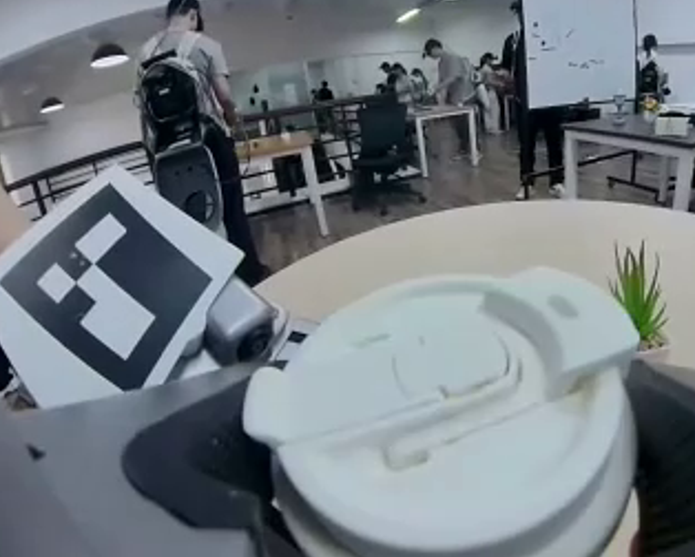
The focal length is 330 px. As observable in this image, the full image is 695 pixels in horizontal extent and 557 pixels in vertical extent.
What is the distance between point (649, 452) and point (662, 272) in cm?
46.9

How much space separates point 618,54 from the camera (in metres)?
1.36

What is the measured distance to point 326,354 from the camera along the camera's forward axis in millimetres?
89

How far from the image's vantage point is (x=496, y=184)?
9.163 ft

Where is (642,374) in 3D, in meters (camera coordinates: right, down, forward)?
(0.065, 0.026, 0.058)

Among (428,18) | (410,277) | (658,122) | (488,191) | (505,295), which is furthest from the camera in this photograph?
(428,18)

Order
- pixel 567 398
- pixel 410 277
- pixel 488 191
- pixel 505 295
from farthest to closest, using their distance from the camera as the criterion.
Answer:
pixel 488 191 > pixel 410 277 > pixel 505 295 > pixel 567 398

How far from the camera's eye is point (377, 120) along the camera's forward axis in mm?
2693

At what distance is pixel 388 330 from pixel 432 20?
4698 millimetres

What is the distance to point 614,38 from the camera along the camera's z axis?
131.3 centimetres

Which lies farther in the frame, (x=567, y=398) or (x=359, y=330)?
(x=359, y=330)

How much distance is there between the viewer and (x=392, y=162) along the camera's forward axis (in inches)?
108.57

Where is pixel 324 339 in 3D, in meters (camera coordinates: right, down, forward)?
(-0.006, 0.016, 0.094)

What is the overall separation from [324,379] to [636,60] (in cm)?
275.7

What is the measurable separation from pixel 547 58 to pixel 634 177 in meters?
1.45

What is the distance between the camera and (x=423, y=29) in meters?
3.41

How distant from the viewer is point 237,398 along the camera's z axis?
0.08m

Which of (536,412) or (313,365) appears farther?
(313,365)

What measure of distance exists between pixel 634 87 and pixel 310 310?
2554mm

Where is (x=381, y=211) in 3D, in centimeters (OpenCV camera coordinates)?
(27.6, -56.3, 279.2)

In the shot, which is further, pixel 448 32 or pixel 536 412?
pixel 448 32

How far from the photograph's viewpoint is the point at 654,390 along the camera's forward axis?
0.05m

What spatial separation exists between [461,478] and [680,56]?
480.2 cm
